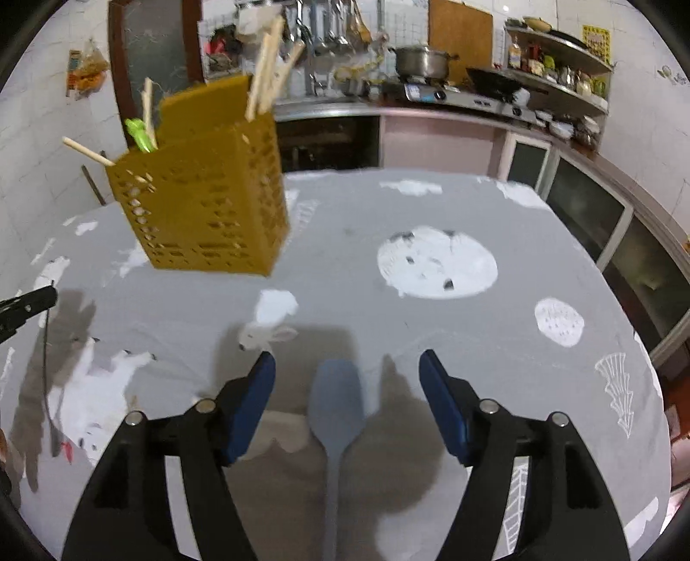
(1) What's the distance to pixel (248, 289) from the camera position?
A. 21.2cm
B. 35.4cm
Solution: A.
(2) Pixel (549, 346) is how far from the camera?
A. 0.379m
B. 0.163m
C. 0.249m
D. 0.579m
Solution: B.
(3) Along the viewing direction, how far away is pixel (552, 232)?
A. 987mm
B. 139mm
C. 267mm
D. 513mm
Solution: C.
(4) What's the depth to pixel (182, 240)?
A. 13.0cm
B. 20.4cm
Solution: B.
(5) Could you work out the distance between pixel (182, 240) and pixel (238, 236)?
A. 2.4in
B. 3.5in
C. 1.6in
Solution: A.
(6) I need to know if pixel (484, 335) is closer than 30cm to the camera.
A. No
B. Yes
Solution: B.
